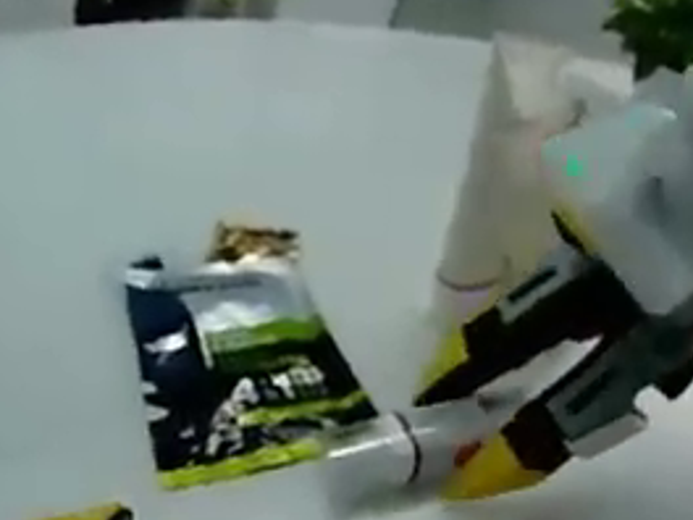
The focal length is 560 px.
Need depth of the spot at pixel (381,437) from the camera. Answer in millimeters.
241 millimeters, roughly.
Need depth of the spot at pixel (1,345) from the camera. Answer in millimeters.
277 millimeters, roughly.
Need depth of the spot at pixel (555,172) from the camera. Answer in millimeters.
176 millimeters, roughly.
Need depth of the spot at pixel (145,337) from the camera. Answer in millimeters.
302 millimeters, roughly.
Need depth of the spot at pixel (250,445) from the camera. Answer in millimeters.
255 millimeters, roughly.
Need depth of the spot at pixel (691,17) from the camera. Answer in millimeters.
852 millimeters, roughly.
